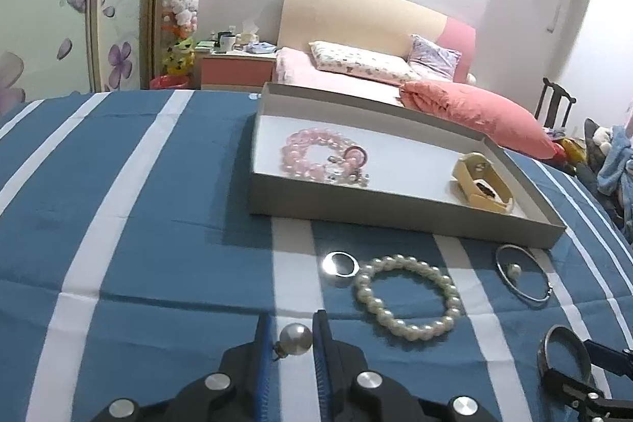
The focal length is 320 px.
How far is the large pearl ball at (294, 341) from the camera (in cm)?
12.6
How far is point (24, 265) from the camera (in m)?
0.154
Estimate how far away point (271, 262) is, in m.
0.193
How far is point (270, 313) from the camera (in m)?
0.169
